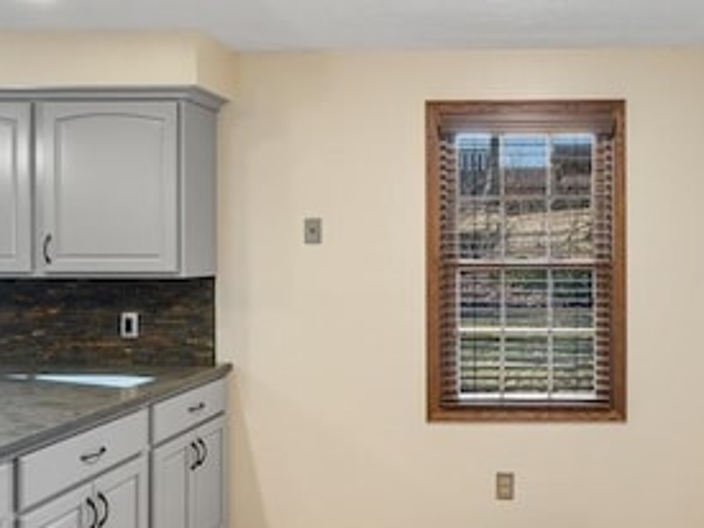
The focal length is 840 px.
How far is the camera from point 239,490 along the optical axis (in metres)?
4.01

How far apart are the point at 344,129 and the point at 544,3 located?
120cm

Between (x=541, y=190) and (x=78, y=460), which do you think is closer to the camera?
(x=78, y=460)

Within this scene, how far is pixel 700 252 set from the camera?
358 cm

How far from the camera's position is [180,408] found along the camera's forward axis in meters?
3.56

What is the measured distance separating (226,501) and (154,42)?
203cm

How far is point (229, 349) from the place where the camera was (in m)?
4.03

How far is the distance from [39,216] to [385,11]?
66.6 inches

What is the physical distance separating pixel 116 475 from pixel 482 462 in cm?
155

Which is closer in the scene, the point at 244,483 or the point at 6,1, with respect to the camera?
the point at 6,1

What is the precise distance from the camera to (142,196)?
3704 millimetres

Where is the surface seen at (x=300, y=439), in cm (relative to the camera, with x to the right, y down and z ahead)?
(-21, 80, 395)

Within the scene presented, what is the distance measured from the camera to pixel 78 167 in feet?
12.3

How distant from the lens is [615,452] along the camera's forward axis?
3646mm

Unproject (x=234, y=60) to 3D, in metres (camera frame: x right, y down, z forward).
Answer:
(-0.51, -0.93, 3.99)

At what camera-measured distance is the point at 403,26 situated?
3.41 meters

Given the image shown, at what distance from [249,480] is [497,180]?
1778 mm

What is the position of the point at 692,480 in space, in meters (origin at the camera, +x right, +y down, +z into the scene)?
(1.52, 0.97, 3.58)

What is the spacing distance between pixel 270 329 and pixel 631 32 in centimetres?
206

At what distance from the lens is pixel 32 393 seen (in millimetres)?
3274
